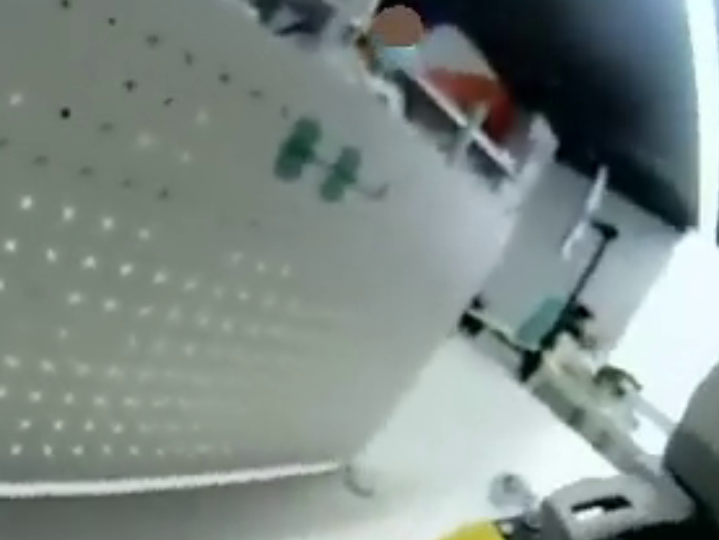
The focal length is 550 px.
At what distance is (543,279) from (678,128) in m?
2.076

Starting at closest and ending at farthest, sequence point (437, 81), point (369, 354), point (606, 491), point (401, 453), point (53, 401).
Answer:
point (606, 491) < point (53, 401) < point (369, 354) < point (401, 453) < point (437, 81)

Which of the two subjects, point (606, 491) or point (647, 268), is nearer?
point (606, 491)

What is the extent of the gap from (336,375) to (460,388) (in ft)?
3.174

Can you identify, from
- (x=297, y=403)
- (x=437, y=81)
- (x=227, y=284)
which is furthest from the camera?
(x=437, y=81)

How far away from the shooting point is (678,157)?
13.201ft

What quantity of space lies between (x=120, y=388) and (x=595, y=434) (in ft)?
11.736

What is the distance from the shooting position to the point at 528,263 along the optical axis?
17.193 feet

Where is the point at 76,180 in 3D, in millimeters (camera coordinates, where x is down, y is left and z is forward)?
(-50, 146, 260)

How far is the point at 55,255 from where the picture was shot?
0.272 metres

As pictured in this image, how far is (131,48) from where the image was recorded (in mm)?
245

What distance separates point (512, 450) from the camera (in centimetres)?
120.4

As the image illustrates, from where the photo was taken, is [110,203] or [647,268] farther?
[647,268]

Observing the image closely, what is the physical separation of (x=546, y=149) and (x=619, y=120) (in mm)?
1050

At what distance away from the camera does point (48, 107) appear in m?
0.230

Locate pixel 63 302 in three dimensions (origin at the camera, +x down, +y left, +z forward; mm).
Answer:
(17, 172, 290)

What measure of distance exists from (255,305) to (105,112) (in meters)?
0.196

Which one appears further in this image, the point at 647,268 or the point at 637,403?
the point at 647,268

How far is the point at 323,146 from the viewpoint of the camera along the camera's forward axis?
0.373m

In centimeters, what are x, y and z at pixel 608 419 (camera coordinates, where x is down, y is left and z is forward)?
(88.8, -164.9, 321.3)

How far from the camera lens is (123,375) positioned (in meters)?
0.351

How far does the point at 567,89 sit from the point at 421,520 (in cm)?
419.1

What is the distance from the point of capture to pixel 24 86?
21.6 cm
